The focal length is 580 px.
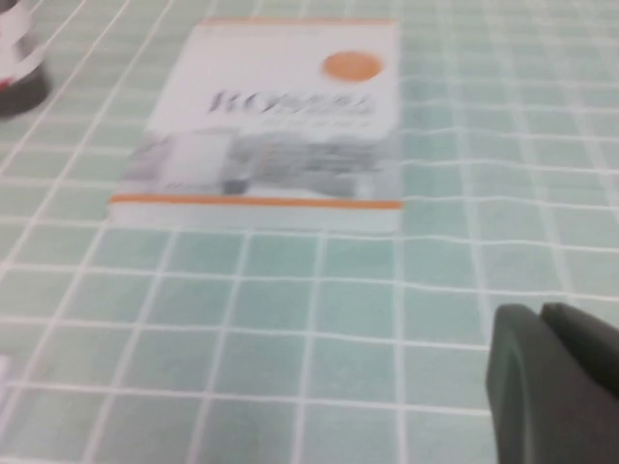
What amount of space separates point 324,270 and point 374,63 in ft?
0.735

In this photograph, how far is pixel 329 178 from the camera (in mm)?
384

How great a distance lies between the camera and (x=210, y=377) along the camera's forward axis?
297 millimetres

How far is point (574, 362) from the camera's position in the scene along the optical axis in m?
0.089

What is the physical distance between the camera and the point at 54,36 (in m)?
0.580

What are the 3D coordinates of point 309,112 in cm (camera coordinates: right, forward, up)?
(0.6, 44.0, 9.5)

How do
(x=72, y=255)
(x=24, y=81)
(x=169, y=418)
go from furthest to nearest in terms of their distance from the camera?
(x=24, y=81), (x=72, y=255), (x=169, y=418)

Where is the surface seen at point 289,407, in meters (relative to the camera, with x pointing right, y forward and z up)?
(-0.006, 0.284, -0.082)

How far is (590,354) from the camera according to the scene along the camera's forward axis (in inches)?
3.66

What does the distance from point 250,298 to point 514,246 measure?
16.4 centimetres

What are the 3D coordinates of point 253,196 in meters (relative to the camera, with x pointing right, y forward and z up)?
(-0.030, 0.373, 0.027)

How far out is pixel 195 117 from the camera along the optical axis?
0.438 m

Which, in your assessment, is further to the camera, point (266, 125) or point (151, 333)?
point (266, 125)

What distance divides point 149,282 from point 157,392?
0.075 meters

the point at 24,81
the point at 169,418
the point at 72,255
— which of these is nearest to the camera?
the point at 169,418

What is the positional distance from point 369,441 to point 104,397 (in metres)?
0.131

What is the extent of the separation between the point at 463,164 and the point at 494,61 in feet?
0.530

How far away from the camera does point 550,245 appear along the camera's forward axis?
0.361m

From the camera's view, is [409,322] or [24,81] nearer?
[409,322]

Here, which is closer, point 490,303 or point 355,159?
point 490,303

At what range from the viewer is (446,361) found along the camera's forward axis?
0.989 ft

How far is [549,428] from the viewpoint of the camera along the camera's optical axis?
7.1cm

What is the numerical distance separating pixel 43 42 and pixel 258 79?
0.803 ft
